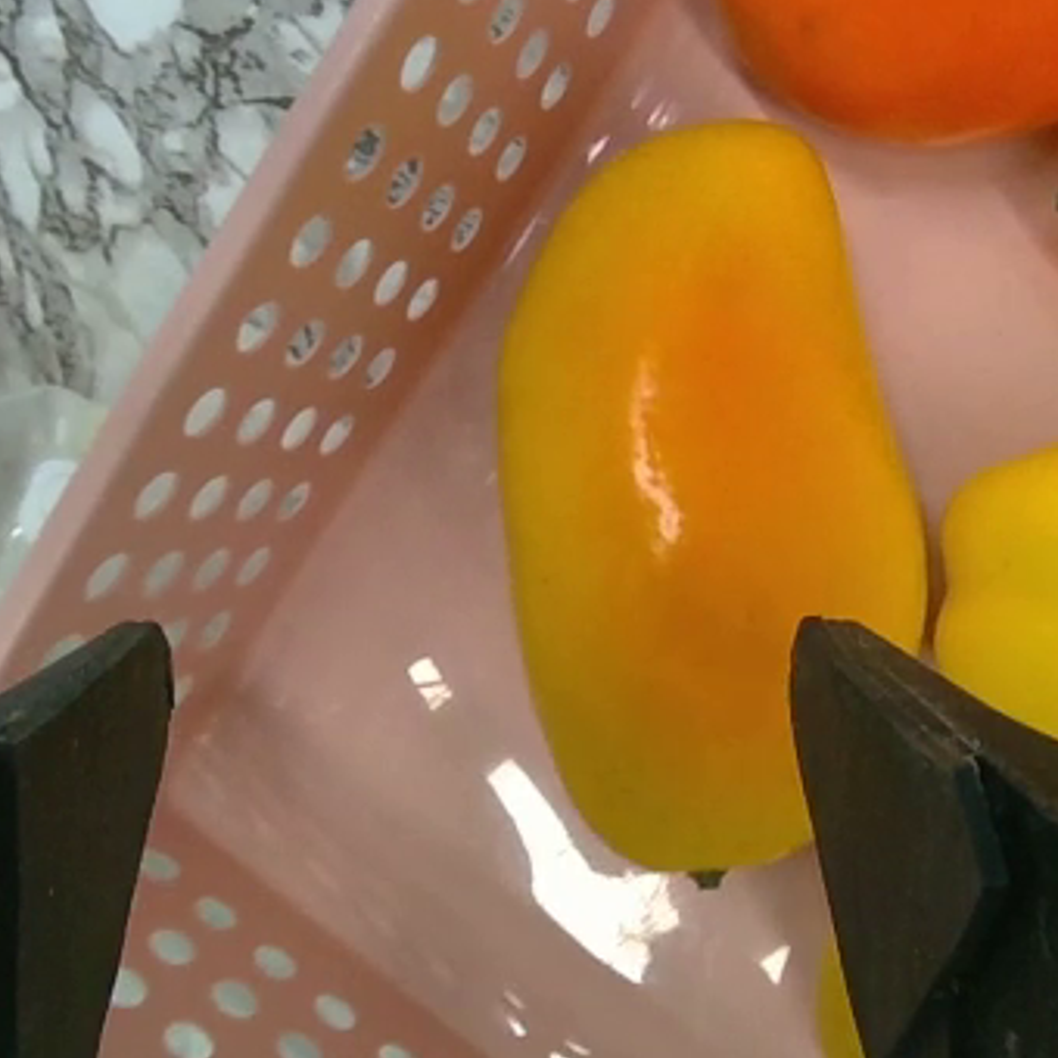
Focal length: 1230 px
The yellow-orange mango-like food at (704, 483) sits 181mm from the camera.
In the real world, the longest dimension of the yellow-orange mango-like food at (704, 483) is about 115mm.
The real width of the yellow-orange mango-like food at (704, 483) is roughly 63mm.
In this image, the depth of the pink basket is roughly 249mm.
